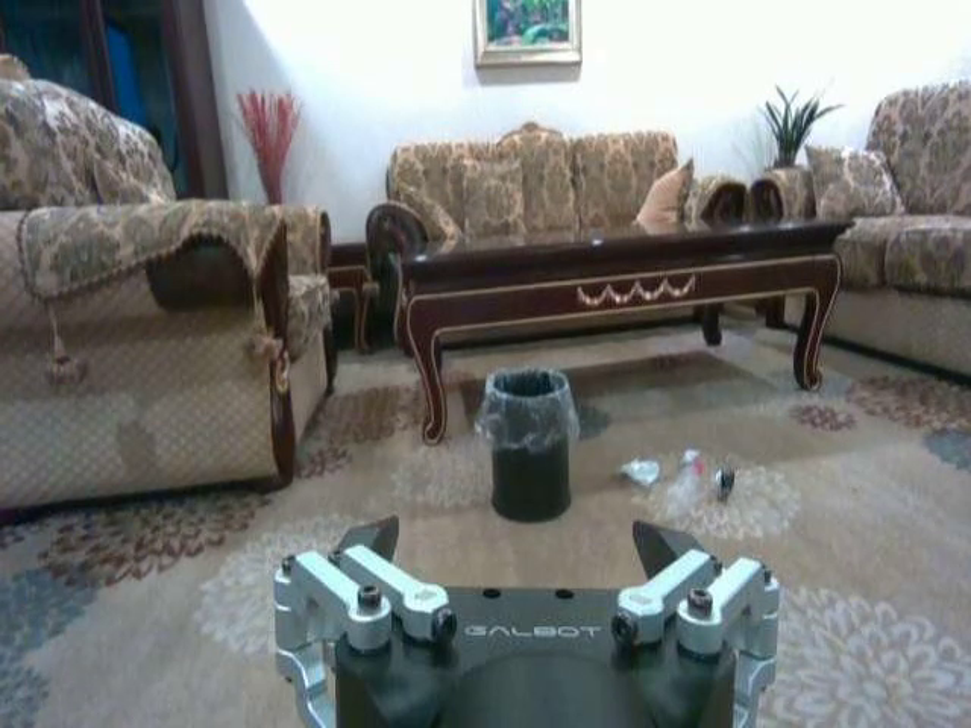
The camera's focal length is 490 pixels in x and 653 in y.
| the round trash bin width | 0.21 m |
| which farther the long dark table or the round trash bin | the long dark table |
| Euclidean the long dark table–the round trash bin | 0.75 m |
